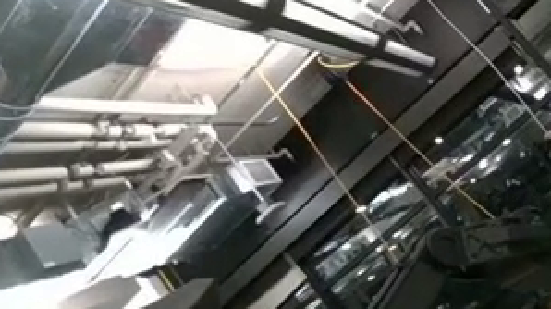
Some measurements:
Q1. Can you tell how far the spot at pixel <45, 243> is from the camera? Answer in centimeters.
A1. 427.0 cm

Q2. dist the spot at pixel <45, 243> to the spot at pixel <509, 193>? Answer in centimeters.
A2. 344.2 cm

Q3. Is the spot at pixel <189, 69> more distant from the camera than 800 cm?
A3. no

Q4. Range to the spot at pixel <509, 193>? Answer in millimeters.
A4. 4582 mm

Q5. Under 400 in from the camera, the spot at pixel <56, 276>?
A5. yes

